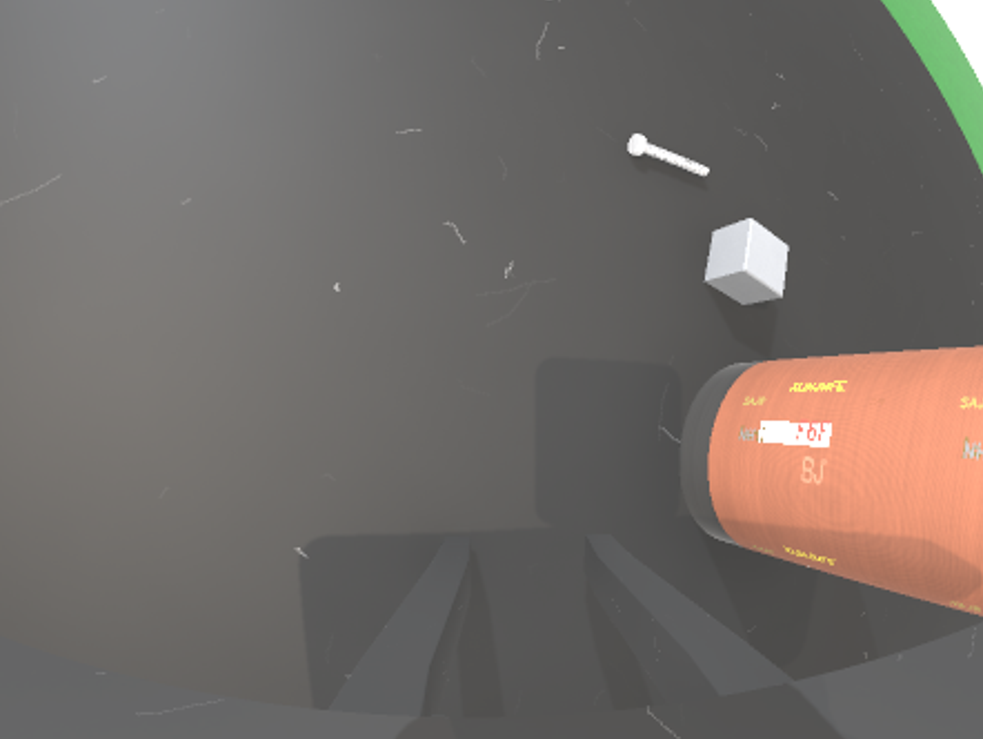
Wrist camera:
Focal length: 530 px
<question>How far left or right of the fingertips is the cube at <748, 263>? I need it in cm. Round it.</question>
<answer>The side offset from the fingertips to the cube at <748, 263> works out to 7 cm to the right.</answer>
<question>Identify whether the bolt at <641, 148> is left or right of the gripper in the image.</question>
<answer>To grasp the bolt at <641, 148>, the jaws have to slide right.</answer>
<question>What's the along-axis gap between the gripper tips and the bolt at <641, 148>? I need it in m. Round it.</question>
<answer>Counting only the direction the gripper points, the bolt at <641, 148> is ahead of the jaw tips by 0.03 m.</answer>
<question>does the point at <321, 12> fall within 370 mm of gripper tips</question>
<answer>Yes.</answer>
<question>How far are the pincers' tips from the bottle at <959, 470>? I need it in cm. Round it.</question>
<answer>The distance from the fingertips to the bottle at <959, 470> is 11 cm.</answer>
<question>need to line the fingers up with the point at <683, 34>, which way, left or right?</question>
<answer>The side of the gripper that the point at <683, 34> is on is the right.</answer>
